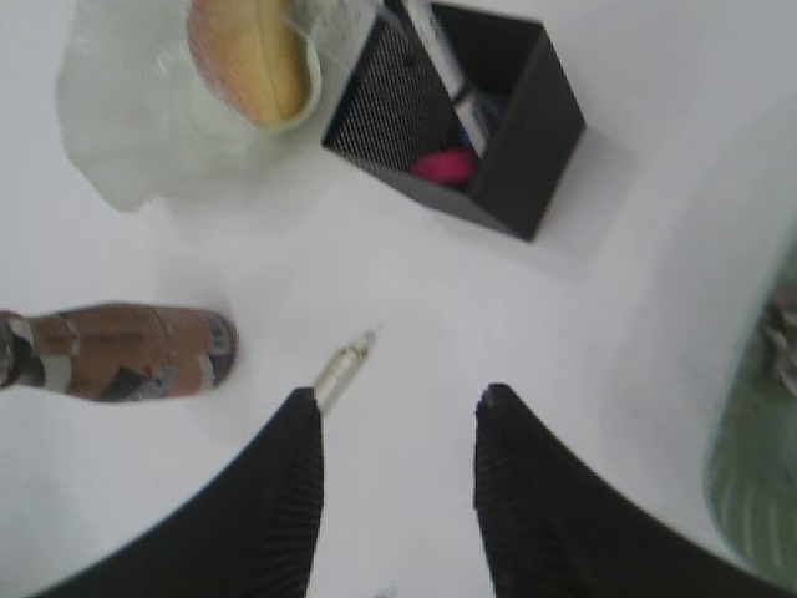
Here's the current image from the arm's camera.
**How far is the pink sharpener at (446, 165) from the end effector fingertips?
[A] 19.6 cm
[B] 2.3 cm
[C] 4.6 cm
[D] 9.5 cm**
A

